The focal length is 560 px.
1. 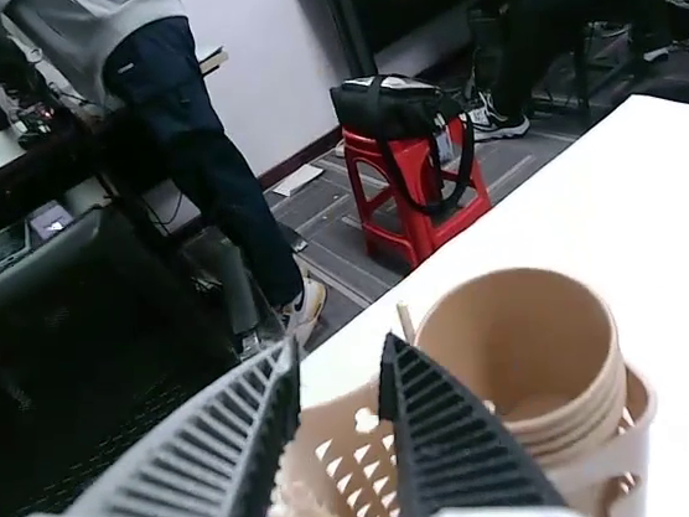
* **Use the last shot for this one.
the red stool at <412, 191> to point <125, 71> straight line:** 67 cm
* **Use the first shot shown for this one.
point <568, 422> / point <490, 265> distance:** 27 cm
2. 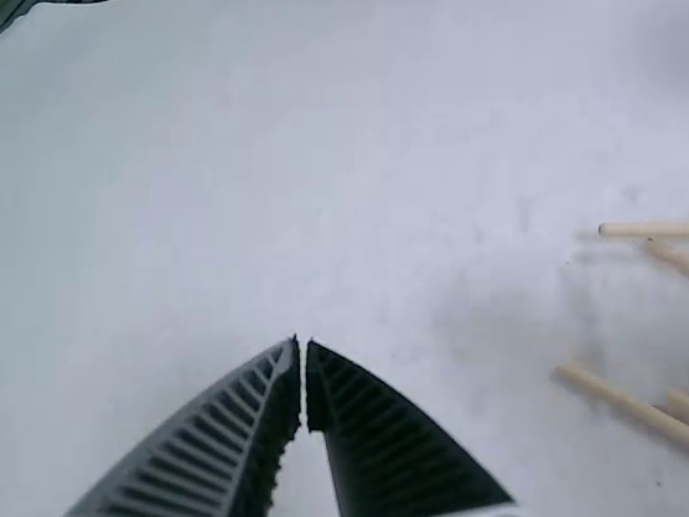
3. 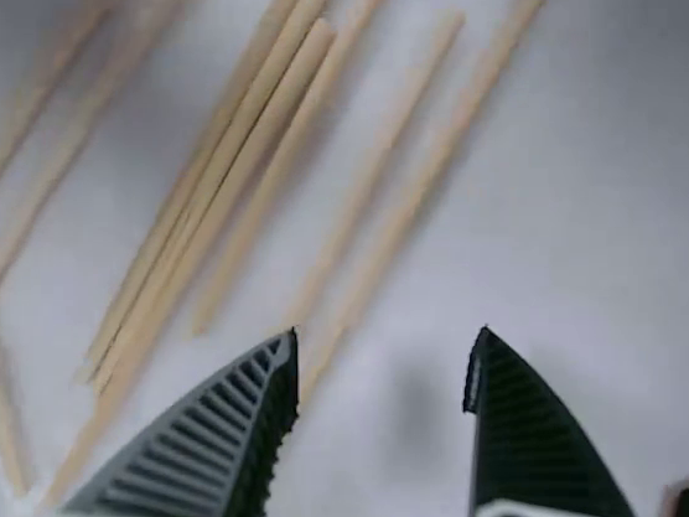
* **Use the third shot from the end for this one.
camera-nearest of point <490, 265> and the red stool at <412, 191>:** point <490, 265>
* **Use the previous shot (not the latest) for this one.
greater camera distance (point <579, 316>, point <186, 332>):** point <186, 332>
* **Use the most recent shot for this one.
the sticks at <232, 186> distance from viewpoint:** 16 cm
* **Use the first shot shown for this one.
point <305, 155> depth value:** 227 cm
